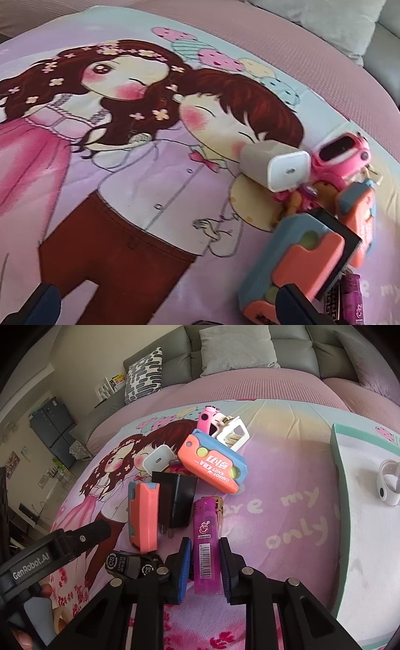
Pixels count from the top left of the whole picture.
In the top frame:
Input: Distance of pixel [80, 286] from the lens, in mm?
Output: Looks like 123 millimetres.
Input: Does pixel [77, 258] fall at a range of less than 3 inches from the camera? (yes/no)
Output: No.
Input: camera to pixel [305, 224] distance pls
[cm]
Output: Depth: 13.7 centimetres.
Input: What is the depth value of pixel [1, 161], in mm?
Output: Roughly 153 millimetres from the viewpoint.
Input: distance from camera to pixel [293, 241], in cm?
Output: About 13.6 centimetres from the camera.
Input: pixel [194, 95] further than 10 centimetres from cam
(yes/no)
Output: Yes.
